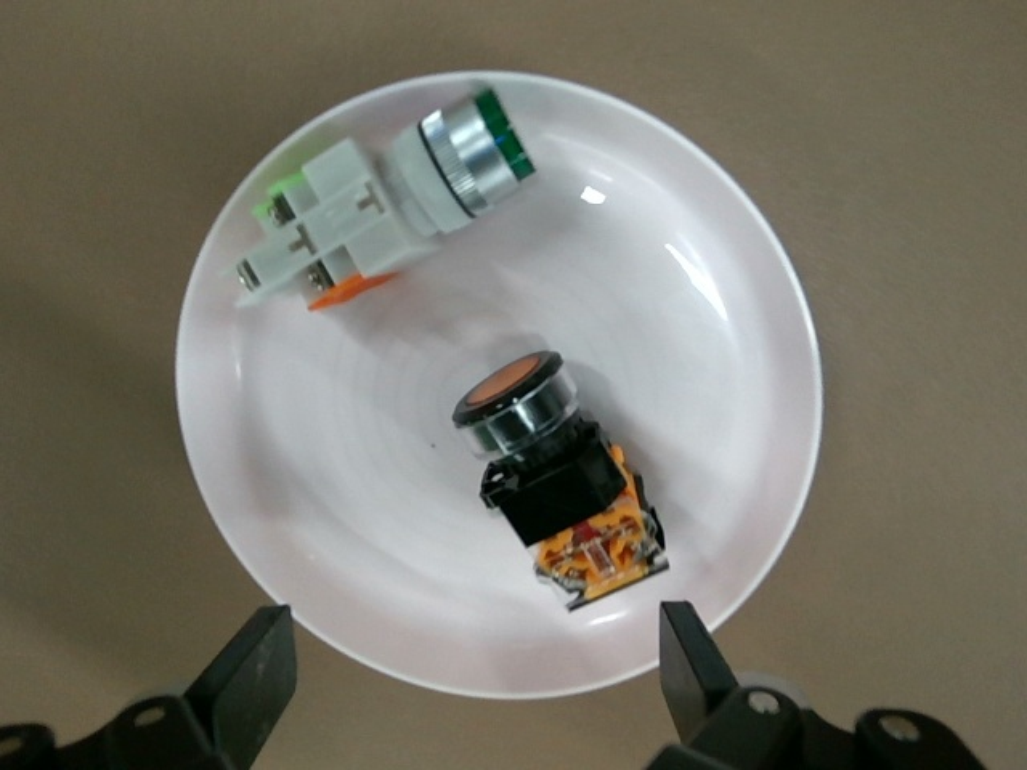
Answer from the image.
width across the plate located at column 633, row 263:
18.3 cm
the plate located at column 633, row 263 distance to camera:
17.4 cm
